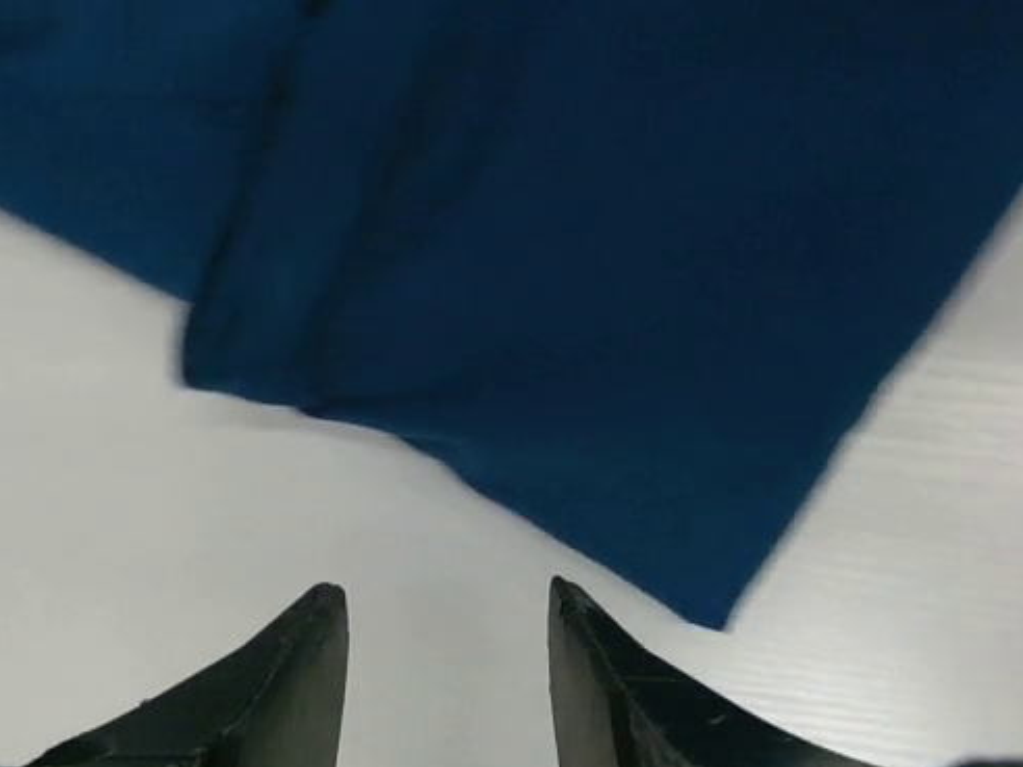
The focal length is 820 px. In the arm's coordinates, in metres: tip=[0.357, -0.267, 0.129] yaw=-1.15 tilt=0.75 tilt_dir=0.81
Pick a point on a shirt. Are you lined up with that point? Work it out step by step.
Shirt: pixel (595, 250)
Spot straight below the gripper: (566, 498)
Offset right in the picture ≈ 0.008 m
Offset up in the picture ≈ 0.073 m
Picture right, in the arm's axes = (cos(yaw), sin(yaw)) = (cos(-1.15), sin(-1.15)) = (0.408, -0.913)
Picture up, in the arm's axes = (-sin(yaw), cos(yaw)) = (0.913, 0.408)
Move = offset right · picture right + offset up · picture up = 0.008 · (0.408, -0.913) + 0.073 · (0.913, 0.408) = (0.070, 0.022) m
New position = tip + move = (0.357, -0.267) + (0.070, 0.022) = (0.427, -0.245) m
Distance to move = √(0.070² + 0.022²) = 0.073 m
Lined up (within 0.02 m)? 0.073 ≥ 0.02, so no
